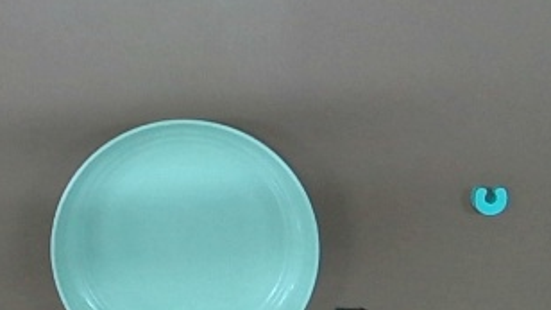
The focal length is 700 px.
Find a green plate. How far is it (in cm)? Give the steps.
Pixel: (186, 237)
Edge pixels: (50, 249), (317, 249)
Size in pixels = 317 − 50 = 267 px
True size ≈ 19.6 cm
Depth = focal length × true size / size in pixels = 700 × 19.6 / 267 = 51.4 cm
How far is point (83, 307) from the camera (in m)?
0.520
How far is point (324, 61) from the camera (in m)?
0.521
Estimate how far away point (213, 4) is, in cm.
52.0
